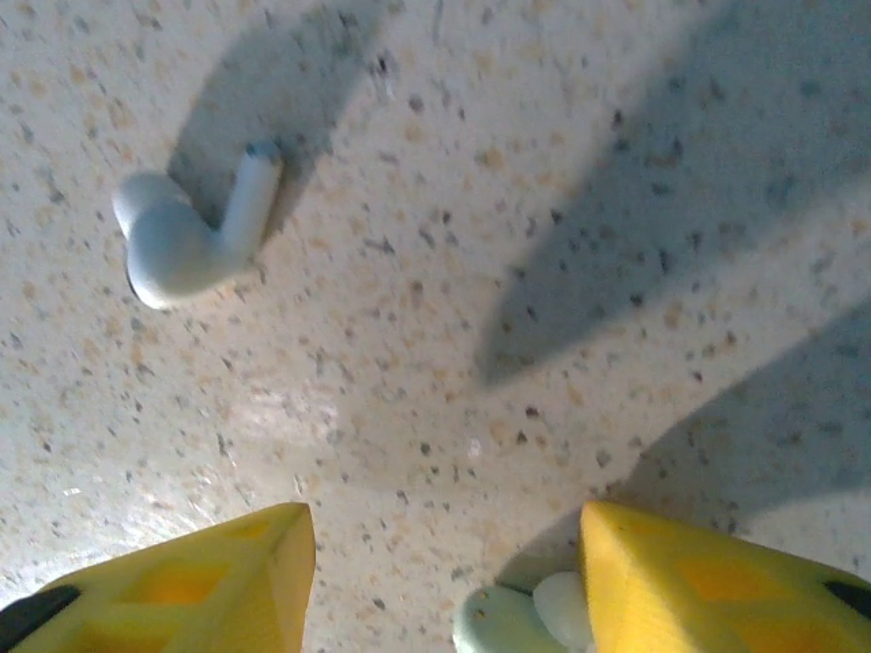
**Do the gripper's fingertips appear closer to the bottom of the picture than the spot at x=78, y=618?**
no

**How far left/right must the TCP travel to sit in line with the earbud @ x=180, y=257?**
left 0.042 m

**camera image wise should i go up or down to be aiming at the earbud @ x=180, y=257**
up

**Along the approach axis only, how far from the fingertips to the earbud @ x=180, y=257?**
~0.013 m

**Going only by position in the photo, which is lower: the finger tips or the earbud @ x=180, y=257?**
the finger tips

